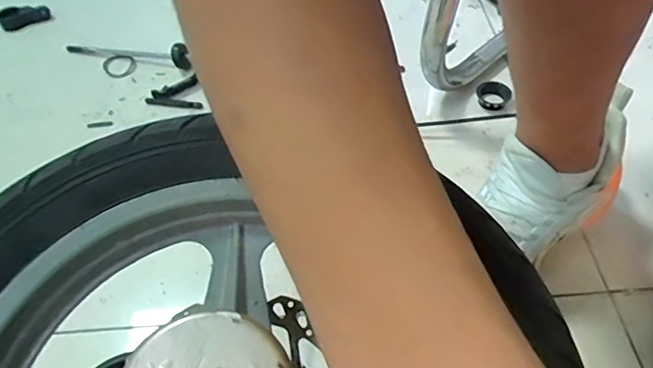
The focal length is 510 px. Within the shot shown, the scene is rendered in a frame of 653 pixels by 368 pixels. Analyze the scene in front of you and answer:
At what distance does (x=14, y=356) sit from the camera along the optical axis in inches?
8.54

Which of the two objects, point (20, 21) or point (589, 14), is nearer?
point (589, 14)

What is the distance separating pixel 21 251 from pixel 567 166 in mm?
344

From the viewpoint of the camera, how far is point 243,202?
0.791ft

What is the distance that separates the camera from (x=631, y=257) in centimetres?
47.5

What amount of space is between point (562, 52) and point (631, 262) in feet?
0.96

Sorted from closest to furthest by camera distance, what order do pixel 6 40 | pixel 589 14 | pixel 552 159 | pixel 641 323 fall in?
pixel 589 14, pixel 552 159, pixel 641 323, pixel 6 40

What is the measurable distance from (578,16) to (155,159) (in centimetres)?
21.9

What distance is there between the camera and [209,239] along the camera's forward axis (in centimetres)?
24.6

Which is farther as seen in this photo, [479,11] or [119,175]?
[479,11]

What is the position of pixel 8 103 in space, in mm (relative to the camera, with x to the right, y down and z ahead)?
(-391, -99, 649)

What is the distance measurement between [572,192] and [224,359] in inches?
12.59

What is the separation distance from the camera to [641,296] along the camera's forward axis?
453 millimetres

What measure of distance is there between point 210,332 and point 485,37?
73.9 cm

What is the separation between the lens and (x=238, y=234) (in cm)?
24.6

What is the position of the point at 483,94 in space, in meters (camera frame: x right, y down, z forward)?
(0.194, -0.110, 0.629)

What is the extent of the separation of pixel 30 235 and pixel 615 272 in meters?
0.47

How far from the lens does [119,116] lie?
0.62 metres

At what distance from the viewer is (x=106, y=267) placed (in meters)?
0.24

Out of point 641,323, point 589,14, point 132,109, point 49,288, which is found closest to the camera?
point 49,288

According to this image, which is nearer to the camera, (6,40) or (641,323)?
(641,323)

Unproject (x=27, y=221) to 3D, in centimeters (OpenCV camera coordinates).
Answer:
(-12.6, 1.6, 22.3)

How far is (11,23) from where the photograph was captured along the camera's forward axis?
72.8 centimetres
